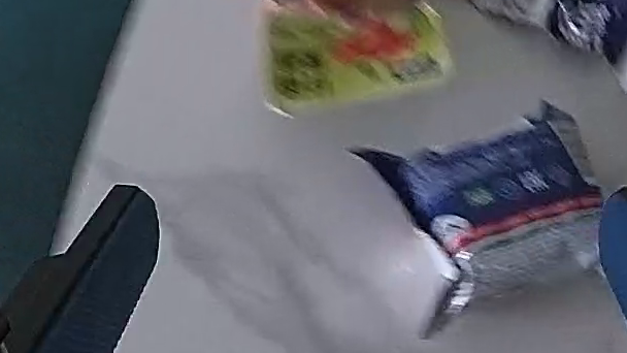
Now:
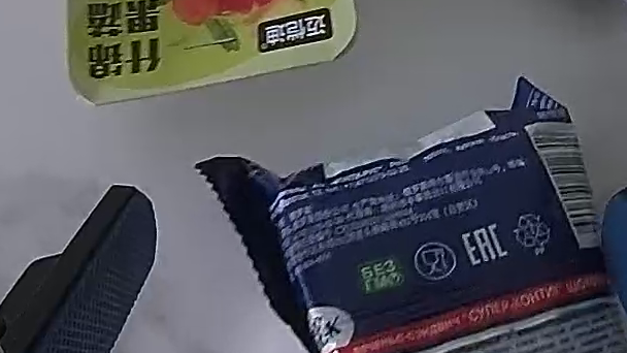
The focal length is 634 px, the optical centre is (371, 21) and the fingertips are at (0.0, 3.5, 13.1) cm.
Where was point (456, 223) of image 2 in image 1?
[519, 172]
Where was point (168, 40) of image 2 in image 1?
[331, 74]
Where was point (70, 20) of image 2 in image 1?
[264, 61]
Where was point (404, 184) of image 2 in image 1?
[486, 153]
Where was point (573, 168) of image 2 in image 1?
[578, 146]
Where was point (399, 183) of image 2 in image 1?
[483, 152]
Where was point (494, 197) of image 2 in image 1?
[538, 159]
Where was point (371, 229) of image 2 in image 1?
[471, 175]
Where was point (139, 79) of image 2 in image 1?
[314, 97]
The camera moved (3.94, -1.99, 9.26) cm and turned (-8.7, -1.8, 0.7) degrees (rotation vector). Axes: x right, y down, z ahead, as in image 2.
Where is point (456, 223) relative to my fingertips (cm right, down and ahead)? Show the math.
Match in image 1: (519, 172)
Lens distortion: small
Corrected for the turn = (519, 172) rotated by (8.7, 1.8, -0.7) degrees = (538, 72)
Parallax in y = 72 - 223 = -151 px
Pixels from centre = 72 - 21 = 51 px
Depth = (focal length * move down - pixels from centre * move ahead) / parallax = (634 * (-1.99) - 51 * 9.26) / (-151) = (-1261.66 - 472.26) / (-151) = -1733.92 / (-151) = 11.5 cm
Right of the camera = (x - centre x) * depth / focal length = (456 - 371) * 11.5 / 634 = 1.5 cm
Down from the camera = (y - centre y) * depth / focal length = (223 - 21) * 11.5 / 634 = 3.7 cm
Offset = (right, down, depth) - fingertips = (1.5, 3.7, 11.5) - (0.0, 3.5, 13.1) = (1.5, 0.2, -1.6) cm
Is that point where the fingertips would close? yes
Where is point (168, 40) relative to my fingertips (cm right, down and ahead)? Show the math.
Match in image 1: (331, 74)
Lens distortion: small
Corrected for the turn = (331, 74) rotated by (8.7, 1.8, -0.7) degrees = (351, -22)
Parallax in x = 351 - 168 = 183 px
Pixels from centre = 351 - 371 = -20 px
Depth = (focal length * move right - pixels from centre * move ahead) / parallax = (634 * 3.94 - (-20) * 9.26) / 183 = (2497.96 - (-185.2)) / 183 = 2683.16 / 183 = 14.7 cm
Right of the camera = (x - centre x) * depth / focal length = (168 - 371) * 14.7 / 634 = -4.7 cm
Down from the camera = (y - centre y) * depth / focal length = (40 - 21) * 14.7 / 634 = 0.4 cm
Offset = (right, down, depth) - fingertips = (-4.7, 0.4, 14.7) - (0.0, 3.5, 13.1) = (-4.7, -3.1, 1.6) cm
Is that point where the fingertips would close? no
